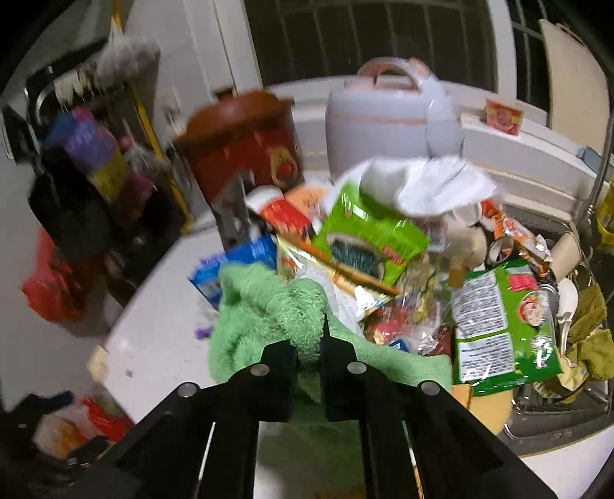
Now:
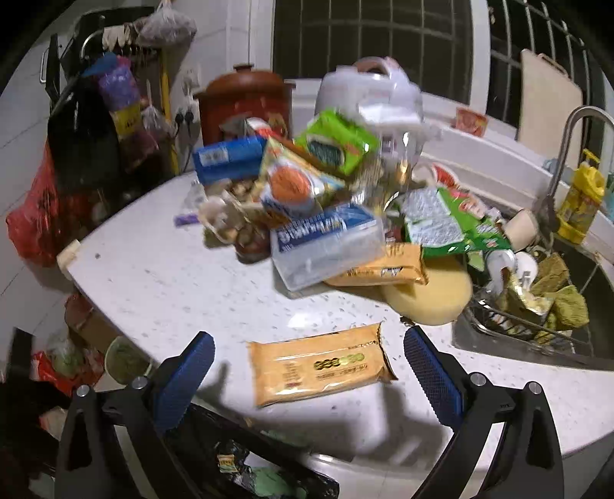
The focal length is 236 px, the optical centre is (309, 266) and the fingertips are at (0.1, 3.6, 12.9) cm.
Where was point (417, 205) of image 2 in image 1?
[472, 313]
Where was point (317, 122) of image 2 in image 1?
[337, 205]
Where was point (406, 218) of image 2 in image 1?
[458, 331]
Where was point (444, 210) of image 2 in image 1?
[501, 321]
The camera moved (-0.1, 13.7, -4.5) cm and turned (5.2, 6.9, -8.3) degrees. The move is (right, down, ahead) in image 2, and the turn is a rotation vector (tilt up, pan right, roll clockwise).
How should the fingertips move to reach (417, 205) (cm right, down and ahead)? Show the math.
Same point in image 1: (472, 313)
Lens distortion: too large to triangulate
Depth by eye: about 22.5 cm
Right of the camera: about 11.5 cm
Down from the camera: about -6.4 cm
From the fingertips = (right, down, depth) - fingertips = (11.5, -6.4, 22.5) - (0.1, 3.6, 12.9) = (11.4, -10.0, 9.6) cm
Would closing now pinch that exact spot? no
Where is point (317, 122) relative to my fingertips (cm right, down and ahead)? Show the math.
Same point in image 1: (337, 205)
Lens distortion: too large to triangulate
Depth by eye: about 23.1 cm
Right of the camera: about 0.9 cm
Down from the camera: about -16.3 cm
From the fingertips = (right, down, depth) - fingertips = (0.9, -16.3, 23.1) - (0.1, 3.6, 12.9) = (0.8, -19.9, 10.2) cm
Would closing now pinch that exact spot? no
